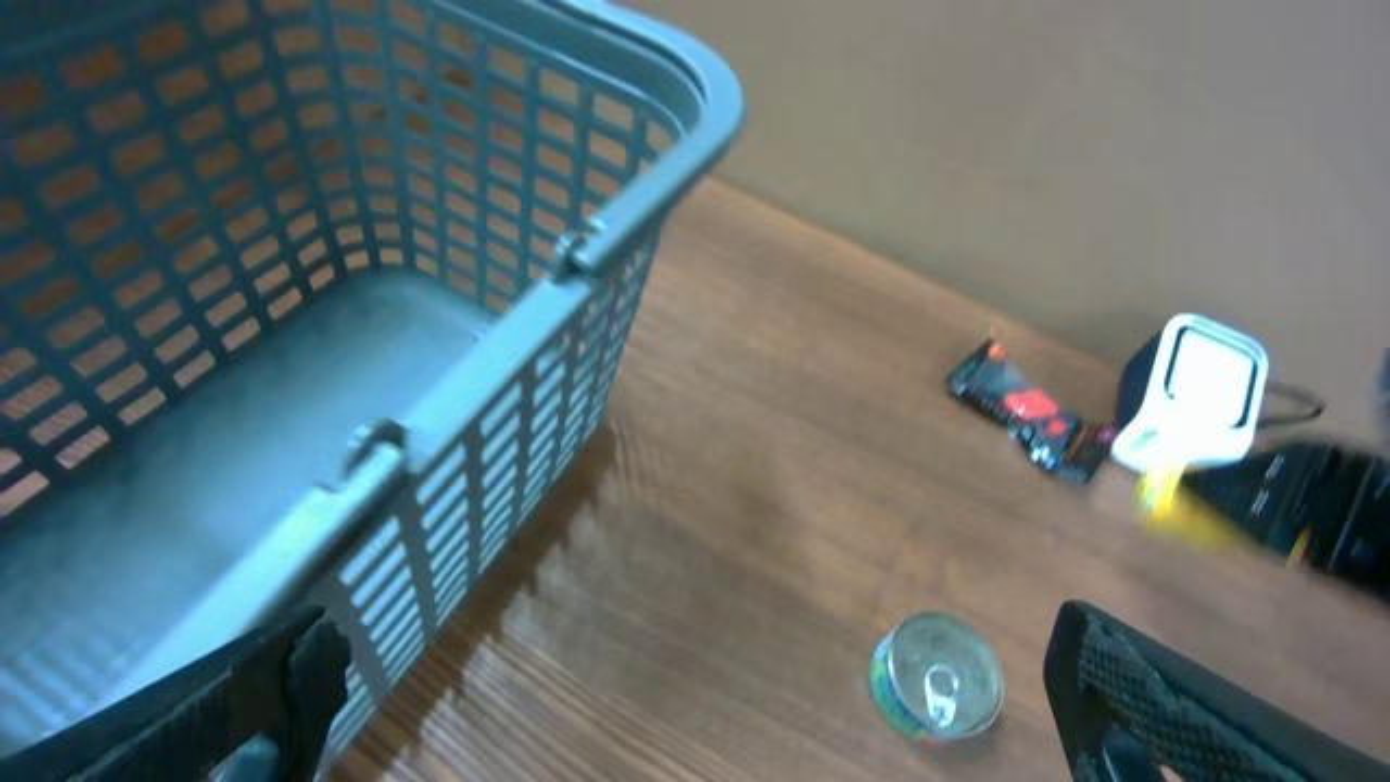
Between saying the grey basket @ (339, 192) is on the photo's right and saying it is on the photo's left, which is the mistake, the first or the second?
the first

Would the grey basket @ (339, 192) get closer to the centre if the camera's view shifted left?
yes

